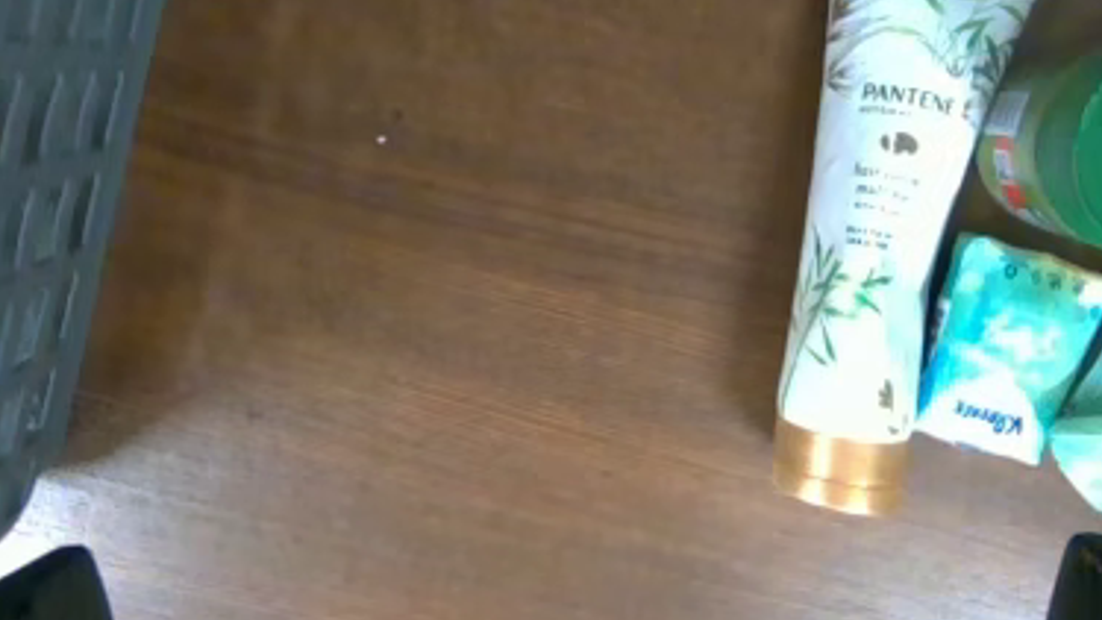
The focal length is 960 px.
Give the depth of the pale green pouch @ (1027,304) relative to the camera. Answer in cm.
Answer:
The camera is 33.6 centimetres from the pale green pouch @ (1027,304).
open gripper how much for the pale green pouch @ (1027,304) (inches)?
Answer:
Somewhere near 2.0 inches.
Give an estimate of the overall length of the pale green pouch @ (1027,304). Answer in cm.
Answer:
About 7.5 centimetres, I think.
